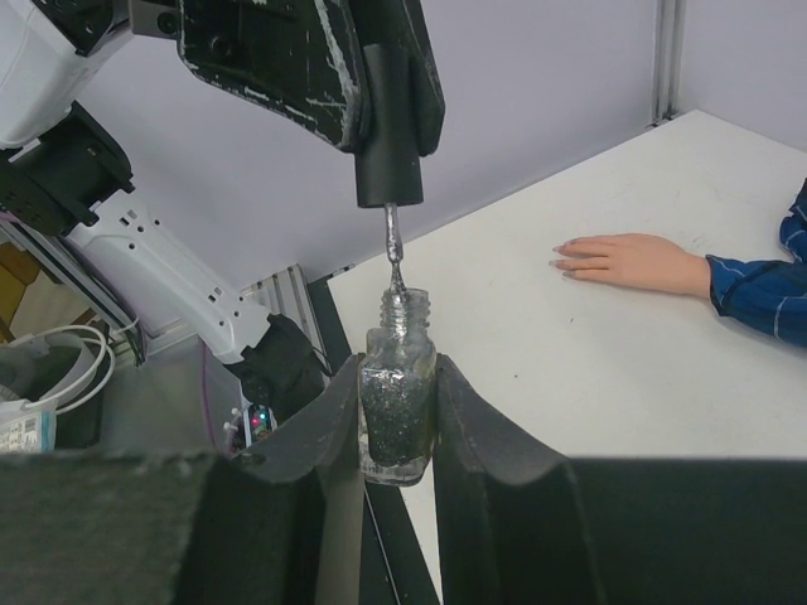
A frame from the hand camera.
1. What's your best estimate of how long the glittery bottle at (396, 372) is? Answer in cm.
5 centimeters
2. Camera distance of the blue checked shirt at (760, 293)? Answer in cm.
50 centimeters
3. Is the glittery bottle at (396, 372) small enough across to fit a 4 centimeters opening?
yes
